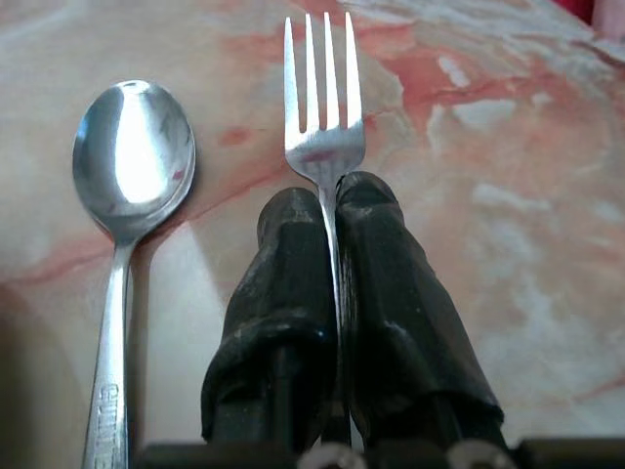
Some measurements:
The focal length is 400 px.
Give me the range from the camera to the surface at (39, 425). In cm, please. -> 9.7
Judging from the image, how far is the surface at (403, 46) from the surface at (512, 61)? In cm, please. -> 6.1
Looking at this photo, what's the depth of the surface at (512, 61)? In cm, please. -> 22.0
need distance the surface at (5, 282) to the surface at (144, 92)
In cm, please. -> 7.8
Along the viewing direction, how far away is the surface at (5, 282)? In cm, please. -> 12.0
Please tell me the depth of the surface at (144, 92) as seen from the camera. In cm, please. -> 14.4
Quick check: how far is the surface at (480, 140) from the surface at (39, 425)? In cm, please. -> 19.3
